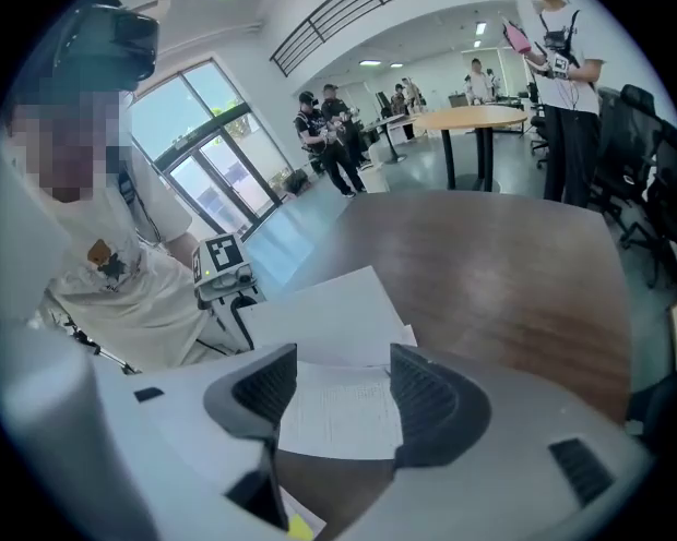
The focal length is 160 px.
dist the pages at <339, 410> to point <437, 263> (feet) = 1.0
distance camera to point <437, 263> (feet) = 1.0
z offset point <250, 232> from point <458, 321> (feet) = 12.1
